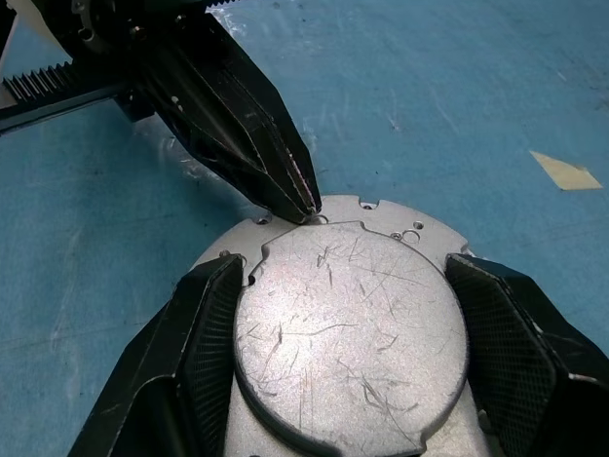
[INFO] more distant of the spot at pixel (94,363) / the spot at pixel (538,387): The spot at pixel (94,363)
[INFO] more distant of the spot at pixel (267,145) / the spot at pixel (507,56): The spot at pixel (507,56)
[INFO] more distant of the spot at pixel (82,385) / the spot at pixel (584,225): The spot at pixel (584,225)
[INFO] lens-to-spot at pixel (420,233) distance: 4.3 in
